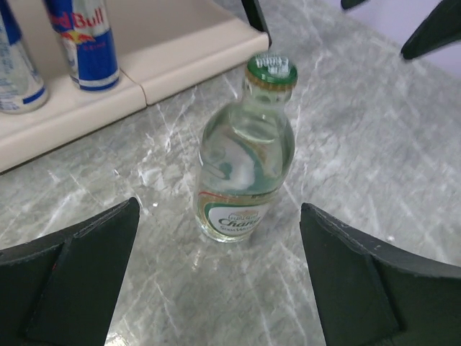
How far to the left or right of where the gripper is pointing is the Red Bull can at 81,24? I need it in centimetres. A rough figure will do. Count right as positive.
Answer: -13
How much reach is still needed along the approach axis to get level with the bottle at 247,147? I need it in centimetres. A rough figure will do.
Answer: 4
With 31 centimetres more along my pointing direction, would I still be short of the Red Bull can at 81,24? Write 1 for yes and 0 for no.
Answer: 0
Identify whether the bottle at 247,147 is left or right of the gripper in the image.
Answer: right
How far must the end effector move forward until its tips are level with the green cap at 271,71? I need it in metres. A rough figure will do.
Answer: 0.05
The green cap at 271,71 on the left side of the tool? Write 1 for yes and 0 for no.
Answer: 0
